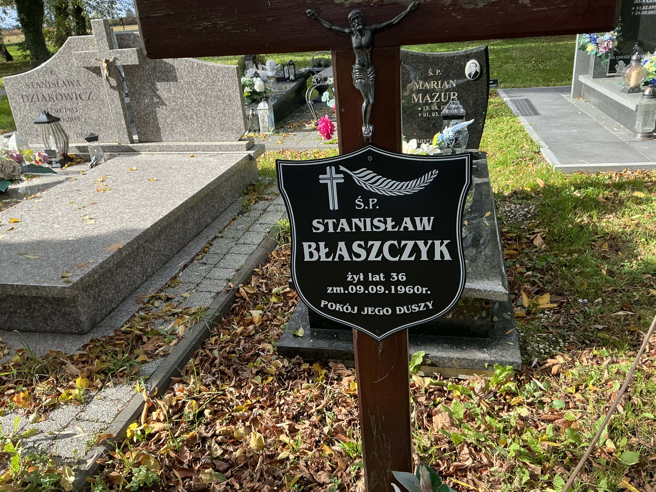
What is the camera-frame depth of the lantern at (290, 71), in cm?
816.6
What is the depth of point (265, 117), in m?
5.360
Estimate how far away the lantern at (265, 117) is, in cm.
542.0
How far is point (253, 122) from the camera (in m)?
5.410
